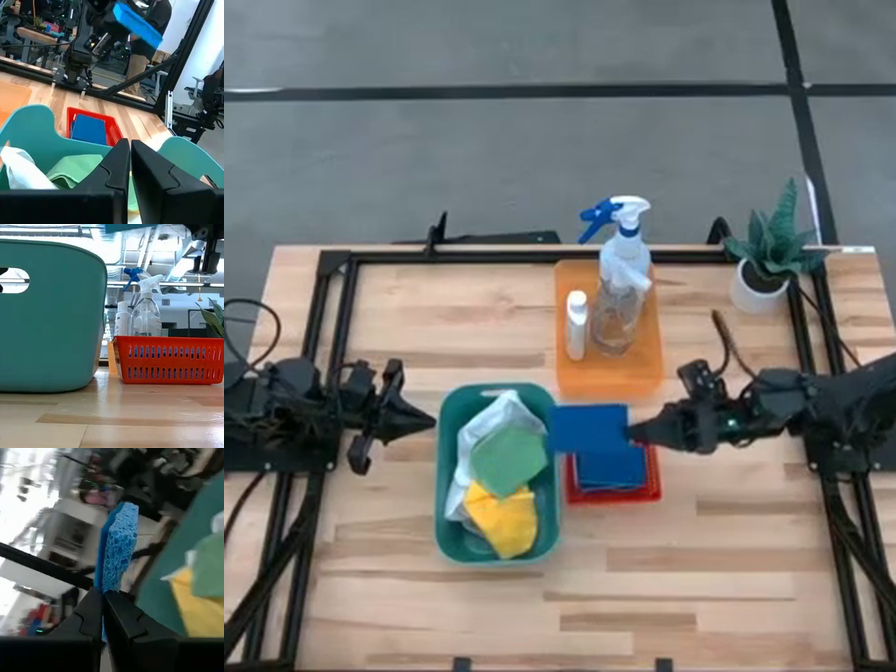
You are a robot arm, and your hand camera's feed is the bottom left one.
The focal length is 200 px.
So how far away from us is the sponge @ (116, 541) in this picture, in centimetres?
I'd say 9.4 cm.
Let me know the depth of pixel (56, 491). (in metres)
Maybe 4.298 m.
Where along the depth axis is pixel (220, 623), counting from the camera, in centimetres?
Roughly 30.1 cm.
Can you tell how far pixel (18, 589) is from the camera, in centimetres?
About 396.4 cm.
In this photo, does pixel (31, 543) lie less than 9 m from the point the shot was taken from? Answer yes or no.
yes
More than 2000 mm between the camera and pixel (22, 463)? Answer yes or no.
yes
